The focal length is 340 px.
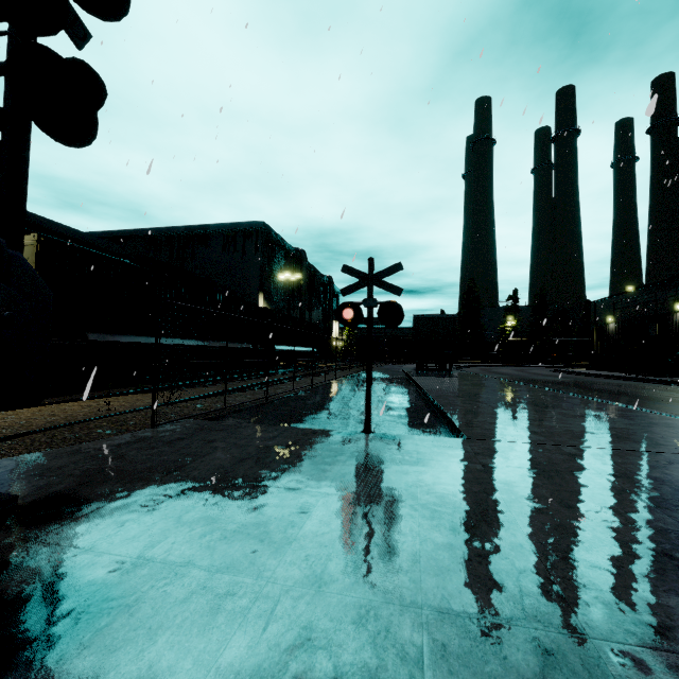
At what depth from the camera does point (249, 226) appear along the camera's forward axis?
3741 centimetres

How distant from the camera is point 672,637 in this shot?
1547 mm

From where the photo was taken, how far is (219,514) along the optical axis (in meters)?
2.62

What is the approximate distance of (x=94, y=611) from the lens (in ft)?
5.32

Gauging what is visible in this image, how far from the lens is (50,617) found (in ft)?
5.17

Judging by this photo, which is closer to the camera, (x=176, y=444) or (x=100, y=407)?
(x=176, y=444)

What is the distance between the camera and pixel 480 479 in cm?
350

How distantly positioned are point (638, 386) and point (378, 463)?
23180 mm

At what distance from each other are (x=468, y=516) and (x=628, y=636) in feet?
3.83

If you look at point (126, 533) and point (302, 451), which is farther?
point (302, 451)

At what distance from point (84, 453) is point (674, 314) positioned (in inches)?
1477

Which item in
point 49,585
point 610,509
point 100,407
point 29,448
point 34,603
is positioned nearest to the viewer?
point 34,603

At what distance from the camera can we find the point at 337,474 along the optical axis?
139 inches

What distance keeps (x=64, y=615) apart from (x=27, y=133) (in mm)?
3434

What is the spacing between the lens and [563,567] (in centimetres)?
205

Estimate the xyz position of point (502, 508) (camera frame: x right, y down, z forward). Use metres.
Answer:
(1.35, 1.41, 2.82)

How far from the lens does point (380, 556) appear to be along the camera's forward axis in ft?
6.94

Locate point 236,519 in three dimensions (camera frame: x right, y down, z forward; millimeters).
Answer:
(-774, 1346, 2541)

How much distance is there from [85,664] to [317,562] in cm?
112

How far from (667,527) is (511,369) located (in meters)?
44.2

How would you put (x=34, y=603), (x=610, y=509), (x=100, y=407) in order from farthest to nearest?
(x=100, y=407)
(x=610, y=509)
(x=34, y=603)

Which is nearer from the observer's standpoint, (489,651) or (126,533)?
(489,651)

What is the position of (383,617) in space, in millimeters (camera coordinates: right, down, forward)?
(210, 1330, 1621)
